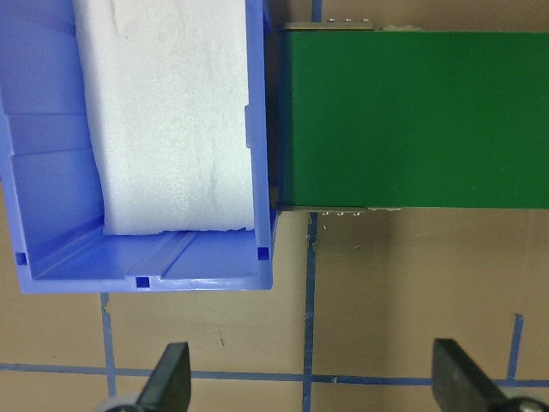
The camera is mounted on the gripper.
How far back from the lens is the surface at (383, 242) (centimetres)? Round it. 44 cm
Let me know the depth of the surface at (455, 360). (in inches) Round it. 5 in
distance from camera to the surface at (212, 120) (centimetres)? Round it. 39 cm
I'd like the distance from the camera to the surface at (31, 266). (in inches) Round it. 12 in
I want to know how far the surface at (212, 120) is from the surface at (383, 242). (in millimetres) 225 mm
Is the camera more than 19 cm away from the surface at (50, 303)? yes
